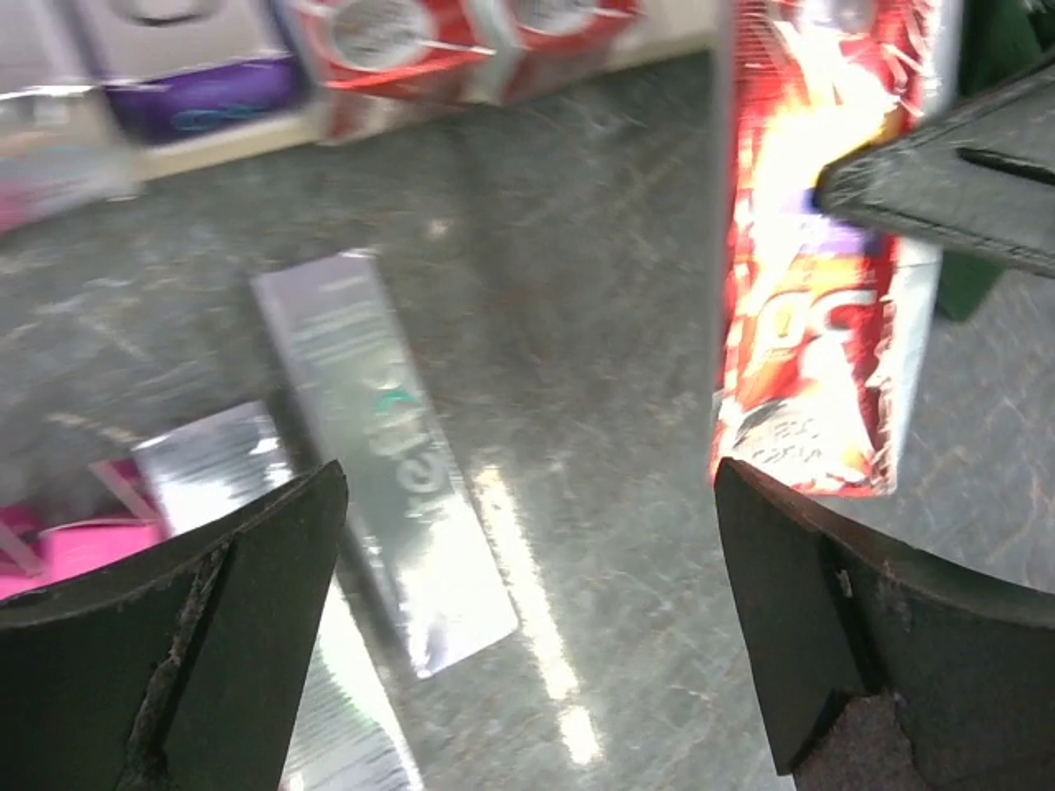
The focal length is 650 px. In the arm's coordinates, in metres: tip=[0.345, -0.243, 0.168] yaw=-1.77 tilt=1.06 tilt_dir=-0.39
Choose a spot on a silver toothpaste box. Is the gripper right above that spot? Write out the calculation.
Silver toothpaste box: at (371, 421)
Spot straight below the gripper: (438, 485)
Error right in the picture ~ -0.027 m
Error up in the picture ~ 0.025 m
Picture right, in the arm's axes = (cos(yaw), sin(yaw)) = (cos(-1.77), sin(-1.77)) = (-0.198, -0.980)
Picture up, in the arm's axes = (-sin(yaw), cos(yaw)) = (0.980, -0.198)
Move = error right * picture right + error up * picture up = -0.027 * (-0.198, -0.980) + 0.025 * (0.980, -0.198) = (0.030, 0.022) m
Goal = tip + move = (0.345, -0.243) + (0.030, 0.022) = (0.375, -0.221) m
Distance to move = sqrt(0.030**2 + 0.022**2) = 0.037 m
Lined up (within 0.02 m)? 0.037 >= 0.02, so no
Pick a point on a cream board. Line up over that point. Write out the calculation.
Cream board: at (676, 28)
Spot straight below the gripper: (438, 485)
Error right in the picture ~ 0.097 m
Error up in the picture ~ 0.201 m
Picture right, in the arm's axes = (cos(yaw), sin(yaw)) = (cos(-1.77), sin(-1.77)) = (-0.198, -0.980)
Picture up, in the arm's axes = (-sin(yaw), cos(yaw)) = (0.980, -0.198)
Move = error right * picture right + error up * picture up = 0.097 * (-0.198, -0.980) + 0.201 * (0.980, -0.198) = (0.178, -0.135) m
Goal = tip + move = (0.345, -0.243) + (0.178, -0.135) = (0.523, -0.378) m
Distance to move = sqrt(0.178**2 + (-0.135)**2) = 0.223 m
Lined up before moving (within 0.02 m)? 0.223 >= 0.02, so no
